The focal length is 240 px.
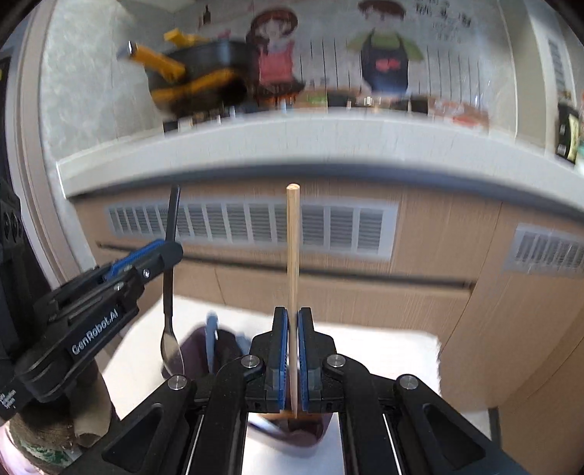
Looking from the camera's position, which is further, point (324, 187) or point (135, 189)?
point (135, 189)

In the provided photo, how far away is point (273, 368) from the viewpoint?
78mm

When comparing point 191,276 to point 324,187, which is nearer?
point 324,187

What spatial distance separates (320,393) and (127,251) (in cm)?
58.6

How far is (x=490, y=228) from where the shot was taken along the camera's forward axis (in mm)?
239

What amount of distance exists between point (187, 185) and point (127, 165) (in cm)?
12.7

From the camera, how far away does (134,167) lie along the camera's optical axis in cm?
32.0

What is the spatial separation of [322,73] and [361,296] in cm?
72.3

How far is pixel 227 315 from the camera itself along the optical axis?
421 mm

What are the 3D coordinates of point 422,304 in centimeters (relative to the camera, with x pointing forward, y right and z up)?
(32.3, 20.6, -10.3)

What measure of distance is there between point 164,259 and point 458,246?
1.108ft

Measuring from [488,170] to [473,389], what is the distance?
576mm

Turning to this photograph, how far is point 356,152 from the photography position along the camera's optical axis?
0.234 metres

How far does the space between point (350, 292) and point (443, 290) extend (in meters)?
0.152

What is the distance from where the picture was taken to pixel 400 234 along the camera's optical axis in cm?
28.5

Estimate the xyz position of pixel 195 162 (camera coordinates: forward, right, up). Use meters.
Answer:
(0.289, -0.129, 0.101)

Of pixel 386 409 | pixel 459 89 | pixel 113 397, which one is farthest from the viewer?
pixel 459 89

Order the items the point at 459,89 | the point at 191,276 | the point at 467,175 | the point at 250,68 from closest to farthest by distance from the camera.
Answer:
the point at 467,175
the point at 191,276
the point at 250,68
the point at 459,89

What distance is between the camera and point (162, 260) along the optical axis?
0.485ft

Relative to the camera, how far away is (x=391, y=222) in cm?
28.2

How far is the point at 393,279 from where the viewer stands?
32.7cm

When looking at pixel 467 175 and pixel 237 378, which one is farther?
pixel 467 175

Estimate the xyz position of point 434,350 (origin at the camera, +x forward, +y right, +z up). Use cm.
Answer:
(30.2, 23.2, -17.8)
